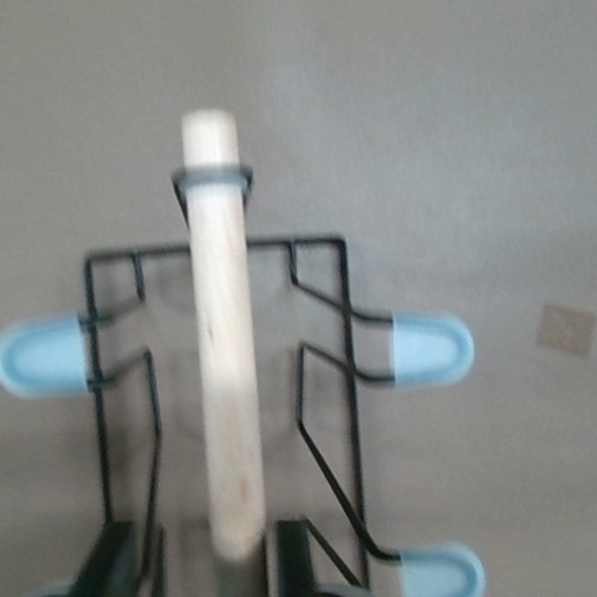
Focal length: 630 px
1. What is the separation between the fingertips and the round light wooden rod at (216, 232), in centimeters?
8.3 cm
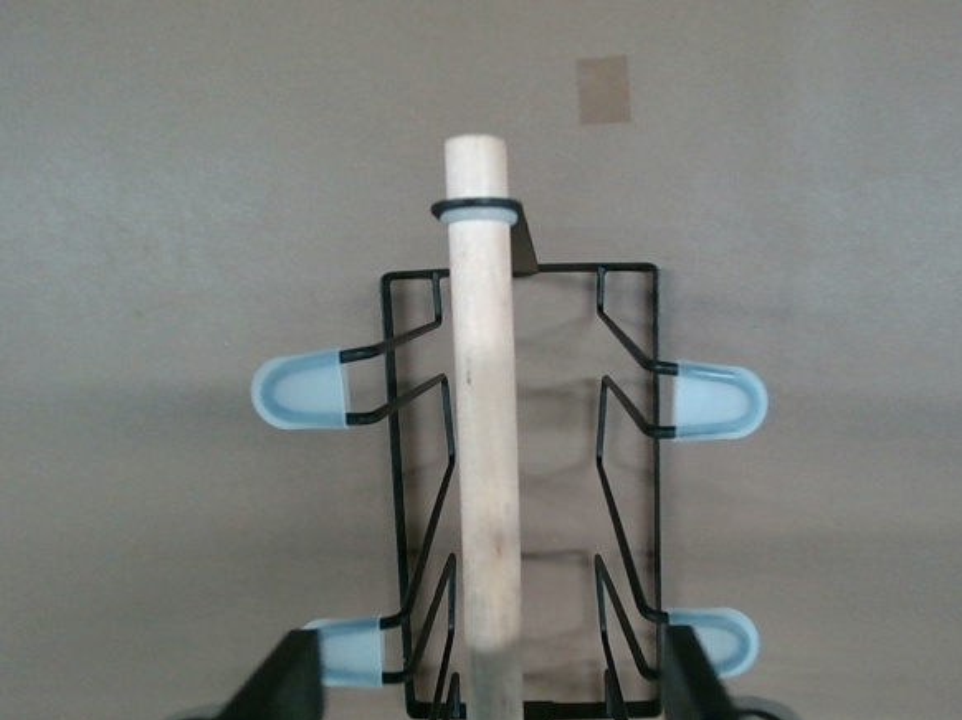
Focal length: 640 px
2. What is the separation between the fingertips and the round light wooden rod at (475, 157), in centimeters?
11.7 cm
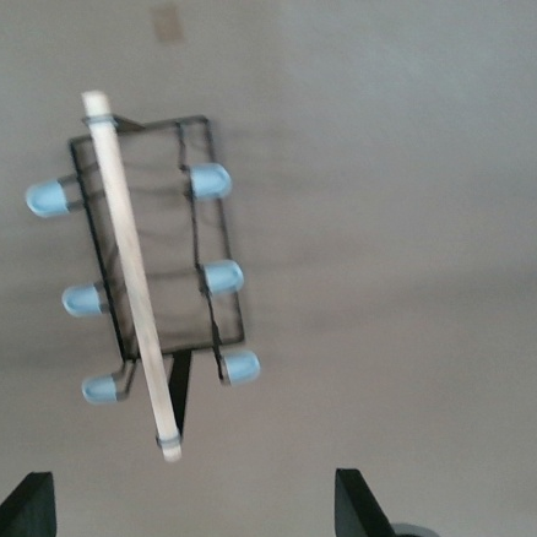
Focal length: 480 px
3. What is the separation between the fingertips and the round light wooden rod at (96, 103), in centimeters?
21.6 cm
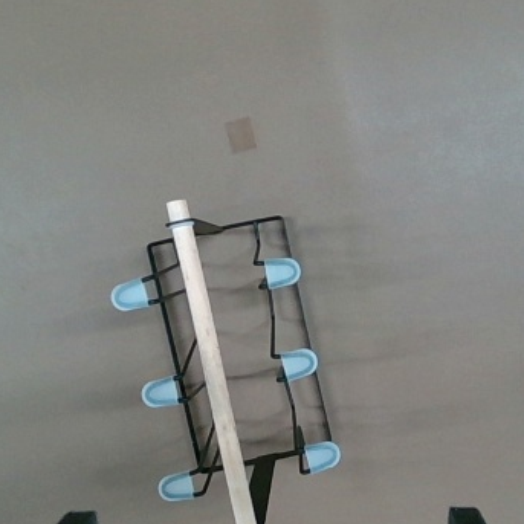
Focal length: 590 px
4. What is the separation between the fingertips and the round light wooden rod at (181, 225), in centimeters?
25.5 cm
